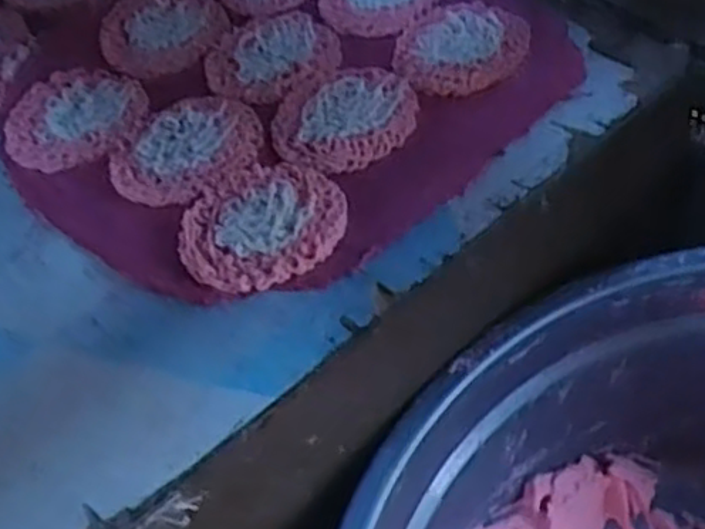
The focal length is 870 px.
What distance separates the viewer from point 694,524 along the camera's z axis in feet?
1.75

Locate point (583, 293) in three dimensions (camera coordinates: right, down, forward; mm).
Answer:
(123, 16, 456)

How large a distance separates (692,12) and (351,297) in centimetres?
41.3

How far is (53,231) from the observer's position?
1.574ft

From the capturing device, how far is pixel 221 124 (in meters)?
0.49

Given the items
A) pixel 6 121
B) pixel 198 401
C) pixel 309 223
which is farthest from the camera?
pixel 6 121

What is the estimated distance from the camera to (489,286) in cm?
44.0

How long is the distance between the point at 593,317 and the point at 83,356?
256mm

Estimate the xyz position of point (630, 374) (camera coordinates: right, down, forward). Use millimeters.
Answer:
(161, 64, 494)

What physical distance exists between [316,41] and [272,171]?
11.3 centimetres

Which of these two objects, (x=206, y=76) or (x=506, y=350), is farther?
(x=206, y=76)

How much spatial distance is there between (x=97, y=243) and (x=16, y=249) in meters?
0.04

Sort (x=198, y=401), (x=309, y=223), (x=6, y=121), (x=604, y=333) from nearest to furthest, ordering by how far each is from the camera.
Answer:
(x=198, y=401) < (x=309, y=223) < (x=604, y=333) < (x=6, y=121)

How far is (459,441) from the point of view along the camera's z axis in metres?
0.45

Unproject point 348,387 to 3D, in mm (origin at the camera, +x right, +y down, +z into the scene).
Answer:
(-1, 56, 400)

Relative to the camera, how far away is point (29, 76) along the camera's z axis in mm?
547

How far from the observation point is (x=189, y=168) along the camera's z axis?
472 mm

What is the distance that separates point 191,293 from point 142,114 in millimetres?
140

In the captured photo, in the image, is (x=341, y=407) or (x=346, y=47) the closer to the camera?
(x=341, y=407)

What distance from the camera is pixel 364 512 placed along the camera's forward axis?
40.1cm

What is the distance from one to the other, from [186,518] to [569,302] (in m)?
0.22

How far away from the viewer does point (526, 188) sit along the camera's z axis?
0.43 metres
